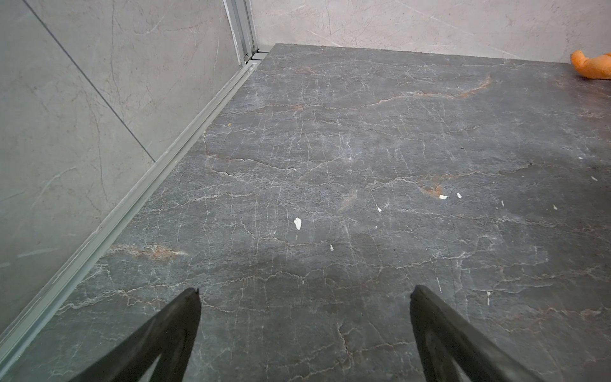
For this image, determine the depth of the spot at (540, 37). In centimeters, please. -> 31 centimeters
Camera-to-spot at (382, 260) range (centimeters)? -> 16 centimeters
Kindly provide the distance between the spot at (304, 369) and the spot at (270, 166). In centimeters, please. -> 16 centimeters
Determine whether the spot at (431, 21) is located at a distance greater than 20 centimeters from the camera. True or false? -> true
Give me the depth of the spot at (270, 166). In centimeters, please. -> 22 centimeters
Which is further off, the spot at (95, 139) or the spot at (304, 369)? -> the spot at (95, 139)
